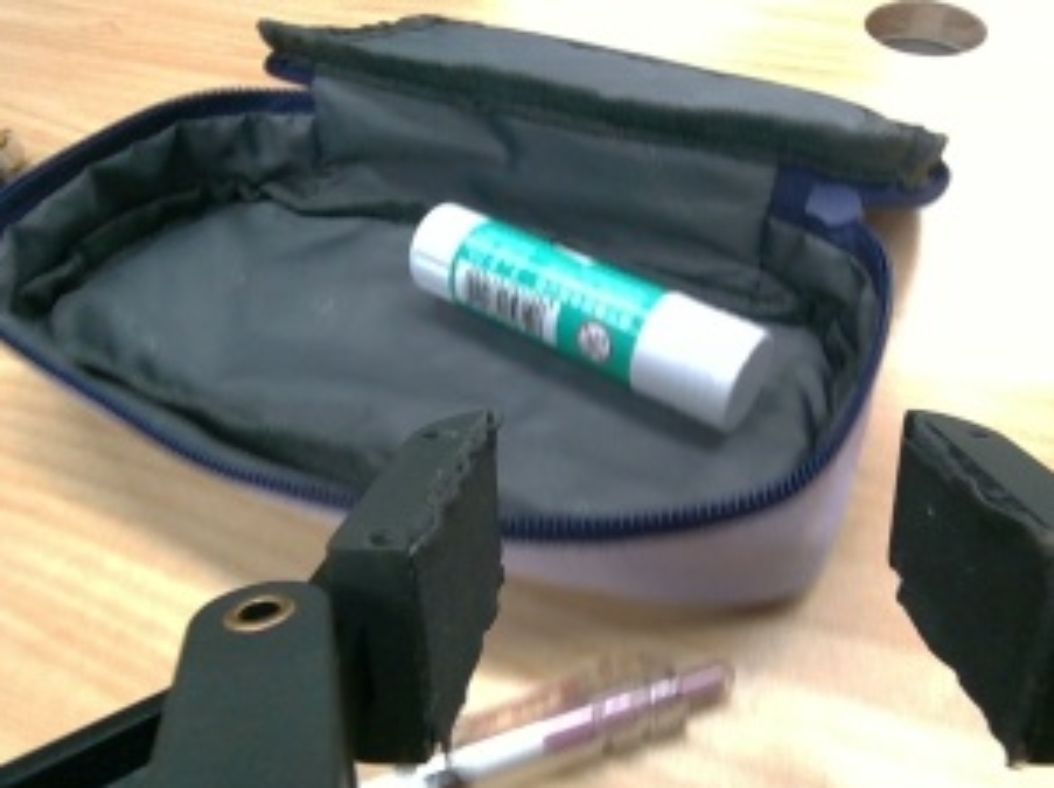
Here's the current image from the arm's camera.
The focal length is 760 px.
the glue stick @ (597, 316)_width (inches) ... 0.9
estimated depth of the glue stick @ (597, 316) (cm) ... 18.3
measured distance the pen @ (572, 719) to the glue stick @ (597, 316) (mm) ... 90
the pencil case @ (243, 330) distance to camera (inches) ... 8.2
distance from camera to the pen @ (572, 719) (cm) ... 15.1
